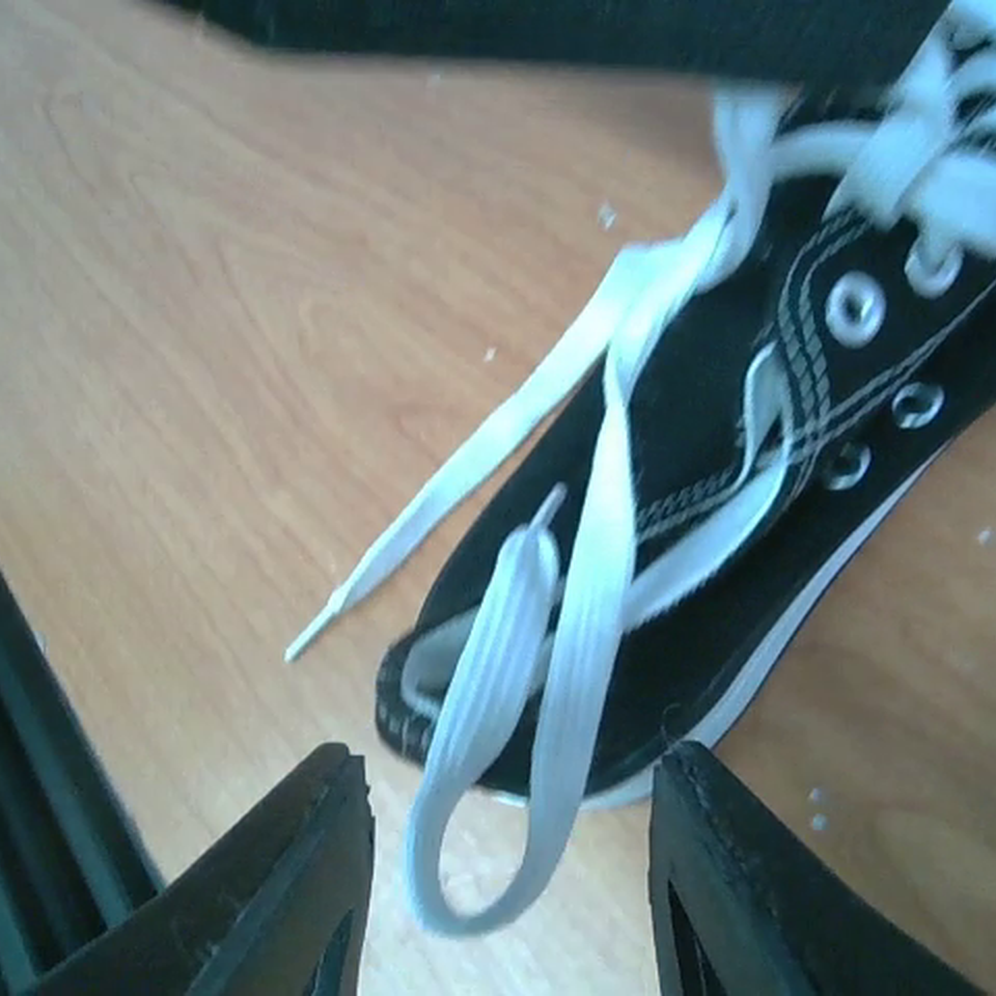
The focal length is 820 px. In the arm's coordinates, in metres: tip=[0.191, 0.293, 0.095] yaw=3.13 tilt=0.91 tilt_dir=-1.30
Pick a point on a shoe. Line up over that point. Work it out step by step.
Shoe: at (916, 243)
Spot straight below the gripper: (558, 795)
Error right in the image ≈ 0.059 m
Error up in the image ≈ 0.077 m
Image right, in the arm's axes = (cos(yaw), sin(yaw)) = (cos(3.13), sin(3.13)) = (-1.000, 0.012)
Image up, in the arm's axes = (-sin(yaw), cos(yaw)) = (-0.012, -1.000)
Move = error right × image right + error up × image up = 0.059 × (-1.000, 0.012) + 0.077 × (-0.012, -1.000) = (-0.060, -0.076) m
New position = tip + move = (0.191, 0.293) + (-0.060, -0.076) = (0.131, 0.217) m
Distance to move = √((-0.060)² + (-0.076)²) = 0.097 m
Lined up before the move (within 0.02 m)? 0.097 ≥ 0.02, so no
